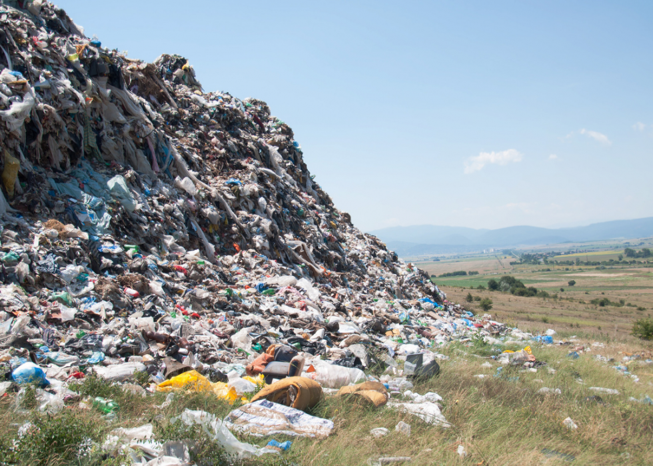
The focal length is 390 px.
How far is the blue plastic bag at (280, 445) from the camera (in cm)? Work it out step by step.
Edge pixels: (266, 444), (291, 446)
Physical size ≈ 19.2 cm
Apparent size = √((291 − 266)² + (446 − 444)²) = 25 px
Depth = focal length × physical size ÷ apparent size = 390 × 19.2 ÷ 25 = 299.5 cm
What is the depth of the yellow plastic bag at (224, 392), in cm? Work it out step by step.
Edge pixels: (211, 385), (238, 397)
Physical size ≈ 31.4 cm
Apparent size = √((238 − 211)² + (397 − 385)²) = 30 px
Depth = focal length × physical size ÷ apparent size = 390 × 31.4 ÷ 30 = 408.2 cm
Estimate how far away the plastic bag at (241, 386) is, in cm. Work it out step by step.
Edge pixels: (229, 380), (253, 391)
Physical size ≈ 29.8 cm
Apparent size = √((253 − 229)² + (391 − 380)²) = 26 px
Depth = focal length × physical size ÷ apparent size = 390 × 29.8 ÷ 26 = 447.0 cm
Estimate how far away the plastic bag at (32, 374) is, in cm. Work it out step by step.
Edge pixels: (11, 377), (48, 381)
Physical size ≈ 35.5 cm
Apparent size = √((48 − 11)² + (381 − 377)²) = 37 px
Depth = focal length × physical size ÷ apparent size = 390 × 35.5 ÷ 37 = 374.2 cm
